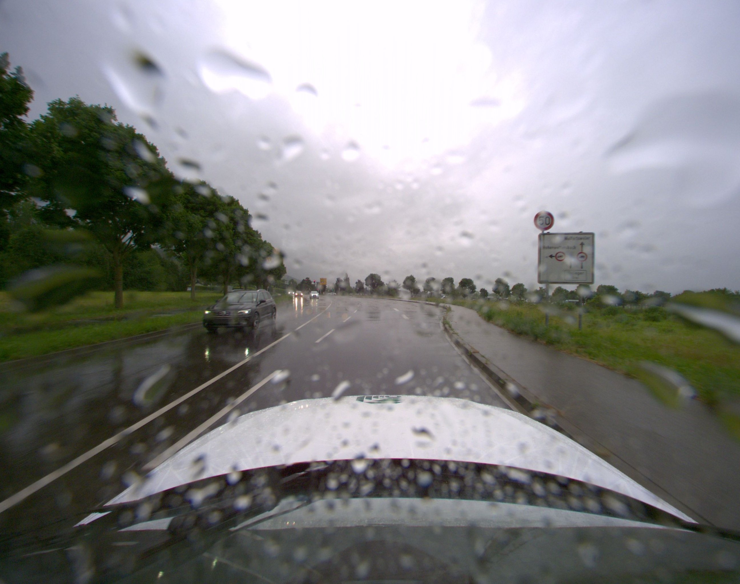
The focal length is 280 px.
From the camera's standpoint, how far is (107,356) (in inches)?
318

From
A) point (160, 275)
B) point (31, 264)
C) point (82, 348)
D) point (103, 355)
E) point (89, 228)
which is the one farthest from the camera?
point (160, 275)

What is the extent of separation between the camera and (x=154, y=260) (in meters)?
72.5

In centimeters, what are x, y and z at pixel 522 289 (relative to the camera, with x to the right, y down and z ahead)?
(463, -4, 870)

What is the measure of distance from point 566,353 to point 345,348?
5.16m

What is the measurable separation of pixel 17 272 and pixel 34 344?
165 ft

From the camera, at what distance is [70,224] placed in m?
16.0

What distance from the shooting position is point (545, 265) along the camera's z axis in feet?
27.2

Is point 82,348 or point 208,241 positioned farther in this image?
point 208,241

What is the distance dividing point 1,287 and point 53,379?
47.2 m

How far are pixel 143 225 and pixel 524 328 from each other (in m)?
21.5

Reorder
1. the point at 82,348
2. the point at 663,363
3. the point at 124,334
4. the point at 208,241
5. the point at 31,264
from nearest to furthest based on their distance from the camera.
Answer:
the point at 663,363 < the point at 82,348 < the point at 124,334 < the point at 208,241 < the point at 31,264

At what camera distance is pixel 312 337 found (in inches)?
357

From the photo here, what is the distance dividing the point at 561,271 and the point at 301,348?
25.5 feet

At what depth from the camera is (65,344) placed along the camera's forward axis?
22.6ft

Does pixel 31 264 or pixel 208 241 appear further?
pixel 31 264

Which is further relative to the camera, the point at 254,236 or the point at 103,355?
the point at 254,236

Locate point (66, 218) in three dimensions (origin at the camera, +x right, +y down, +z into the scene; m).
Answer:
(-18.07, -4.15, 16.22)

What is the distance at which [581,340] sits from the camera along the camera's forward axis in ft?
21.1

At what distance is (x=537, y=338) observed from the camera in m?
7.77

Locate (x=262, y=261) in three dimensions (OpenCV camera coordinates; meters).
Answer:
(-17.49, -4.50, 43.06)

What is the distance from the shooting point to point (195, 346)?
26.4 metres

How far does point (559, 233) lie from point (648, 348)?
3829 millimetres
